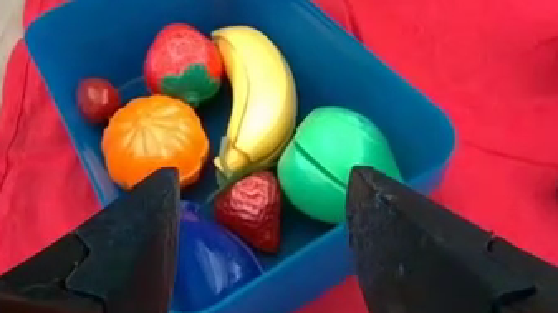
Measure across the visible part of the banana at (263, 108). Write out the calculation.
Real span ≈ 3.3 cm
Opposite edges: (230, 109), (296, 108)
Span in the image = √((296 - 230)² + (109 - 108)²) = 66 px
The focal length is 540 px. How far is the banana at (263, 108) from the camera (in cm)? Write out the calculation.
Depth = focal length × real span / span in the image = 540 × 3.3 / 66 = 27.0 cm
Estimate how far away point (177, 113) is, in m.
0.262
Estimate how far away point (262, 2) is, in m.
0.295
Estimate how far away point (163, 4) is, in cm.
30.9
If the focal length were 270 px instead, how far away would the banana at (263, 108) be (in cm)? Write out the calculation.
Depth = focal length × real span / span in the image = 270 × 3.3 / 66 = 13.5 cm
